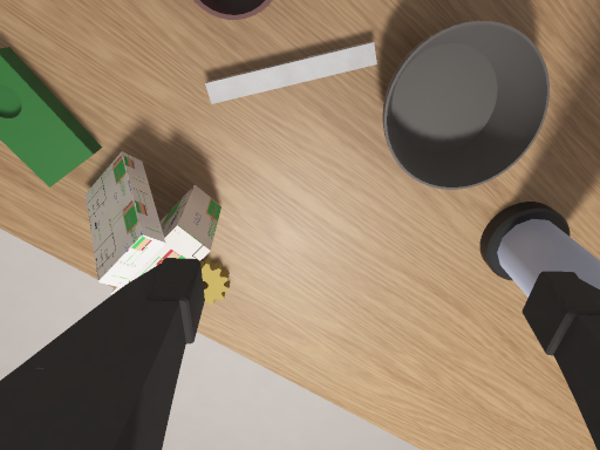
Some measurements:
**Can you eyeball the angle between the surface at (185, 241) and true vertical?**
89 degrees.

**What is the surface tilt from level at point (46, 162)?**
0 degrees.

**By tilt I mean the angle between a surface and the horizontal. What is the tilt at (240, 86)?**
0 degrees.

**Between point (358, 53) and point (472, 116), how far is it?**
12.9 cm.

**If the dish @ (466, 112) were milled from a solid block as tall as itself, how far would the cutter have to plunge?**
5.1 cm.

